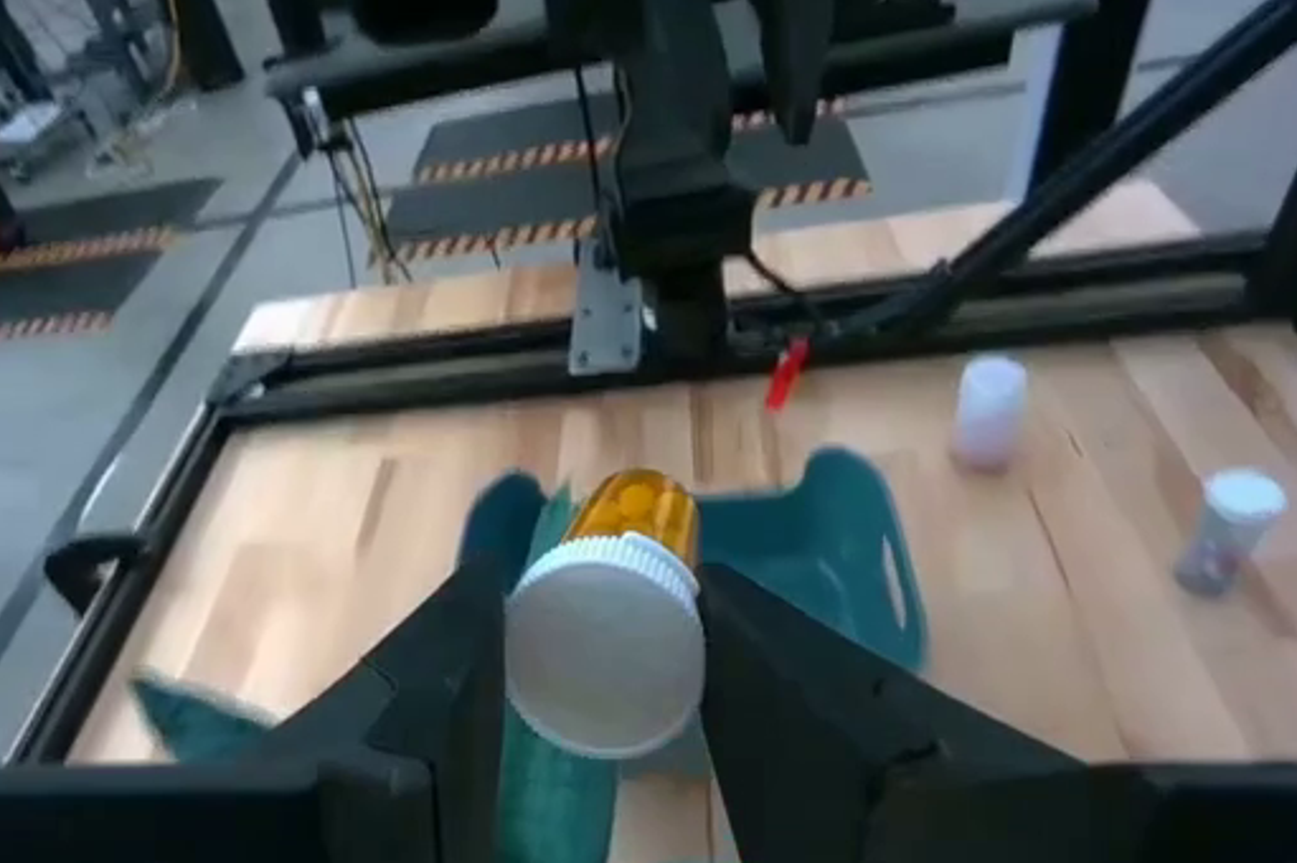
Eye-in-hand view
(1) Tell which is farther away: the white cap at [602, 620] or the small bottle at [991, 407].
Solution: The small bottle.
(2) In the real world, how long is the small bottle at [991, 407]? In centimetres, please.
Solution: Around 6.5 centimetres.
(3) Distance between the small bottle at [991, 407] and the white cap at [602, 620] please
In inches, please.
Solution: Around 16.4 inches.
